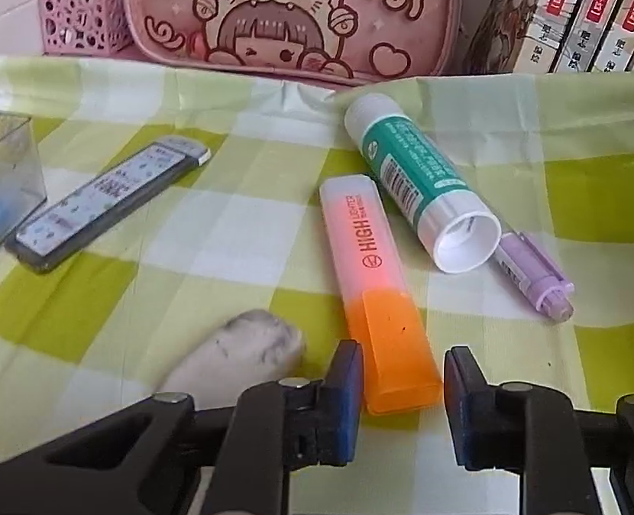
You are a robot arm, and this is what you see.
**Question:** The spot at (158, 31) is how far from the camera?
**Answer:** ~35.6cm

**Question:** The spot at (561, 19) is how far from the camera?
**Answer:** ~22.6cm

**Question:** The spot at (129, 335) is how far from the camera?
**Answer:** ~18.9cm

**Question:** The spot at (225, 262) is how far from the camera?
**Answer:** ~22.1cm

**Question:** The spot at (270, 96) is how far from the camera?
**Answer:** ~31.7cm

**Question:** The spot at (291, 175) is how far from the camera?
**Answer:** ~27.2cm

